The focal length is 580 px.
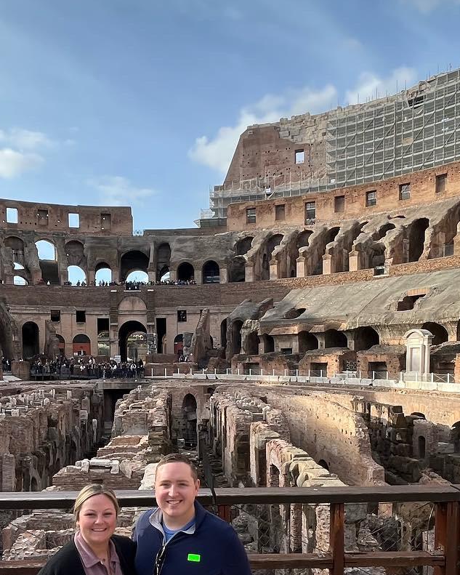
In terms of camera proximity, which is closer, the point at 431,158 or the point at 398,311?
the point at 398,311

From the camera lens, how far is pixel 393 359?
29.2m

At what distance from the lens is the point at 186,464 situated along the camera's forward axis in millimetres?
2178

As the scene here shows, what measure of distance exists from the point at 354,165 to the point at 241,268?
57.1 ft

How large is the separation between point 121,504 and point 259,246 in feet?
170

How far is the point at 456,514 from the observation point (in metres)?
3.56

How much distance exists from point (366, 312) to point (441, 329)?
14.8 feet

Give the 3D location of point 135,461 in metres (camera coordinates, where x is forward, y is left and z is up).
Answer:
(9.61, 1.63, -3.00)

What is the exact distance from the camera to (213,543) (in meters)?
2.12

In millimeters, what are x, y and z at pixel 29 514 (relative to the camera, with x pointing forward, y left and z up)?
(6920, 2550, -2877)

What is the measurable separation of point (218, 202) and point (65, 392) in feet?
149

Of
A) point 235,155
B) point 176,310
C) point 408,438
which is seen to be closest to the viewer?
point 408,438

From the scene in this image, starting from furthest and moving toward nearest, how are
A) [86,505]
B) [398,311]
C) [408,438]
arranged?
[398,311] → [408,438] → [86,505]

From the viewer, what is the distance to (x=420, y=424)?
20.7 meters

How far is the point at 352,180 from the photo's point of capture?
64028mm

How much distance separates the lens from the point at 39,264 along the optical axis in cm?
5476

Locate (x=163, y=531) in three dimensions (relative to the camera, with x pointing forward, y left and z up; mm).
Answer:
(2170, 264, -965)

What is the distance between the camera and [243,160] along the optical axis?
70.7 metres

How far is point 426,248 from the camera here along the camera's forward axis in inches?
1668

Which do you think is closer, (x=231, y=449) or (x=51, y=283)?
(x=231, y=449)

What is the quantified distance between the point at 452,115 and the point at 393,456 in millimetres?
45486

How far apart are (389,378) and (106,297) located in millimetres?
28744

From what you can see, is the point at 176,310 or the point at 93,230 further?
the point at 93,230
